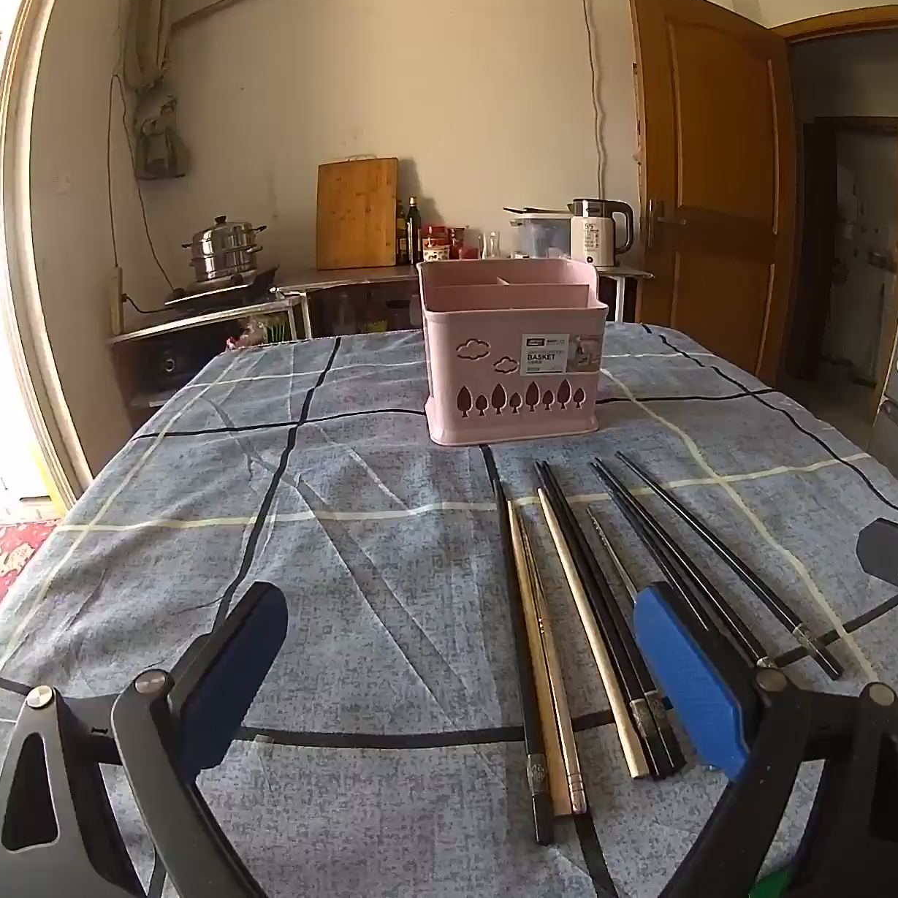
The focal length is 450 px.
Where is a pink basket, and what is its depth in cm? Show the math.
Pixel: (514, 332)
Opposite edges: (426, 354), (601, 345)
Span in the image = sqrt((601 - 426)**2 + (354 - 345)**2) = 175 px
Real span ~ 14.2 cm
Distance from the camera = focal length * real span / span in the image = 450 * 14.2 / 175 = 36.5 cm
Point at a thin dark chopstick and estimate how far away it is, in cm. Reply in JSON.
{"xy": [761, 589], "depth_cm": 20.8}
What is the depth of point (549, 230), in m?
1.430
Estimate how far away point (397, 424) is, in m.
0.399
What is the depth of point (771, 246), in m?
1.357
